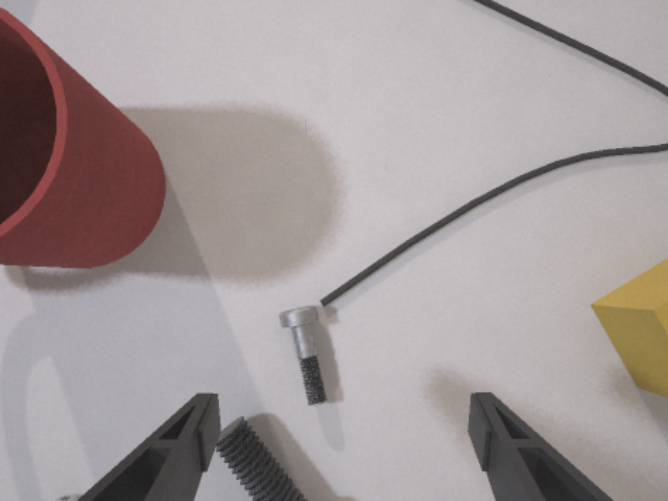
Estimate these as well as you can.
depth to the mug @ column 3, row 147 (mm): 255
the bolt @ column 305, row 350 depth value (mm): 252
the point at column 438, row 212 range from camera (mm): 274
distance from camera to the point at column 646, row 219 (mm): 279
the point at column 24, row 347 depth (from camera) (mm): 259
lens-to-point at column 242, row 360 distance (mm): 264
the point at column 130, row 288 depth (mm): 263
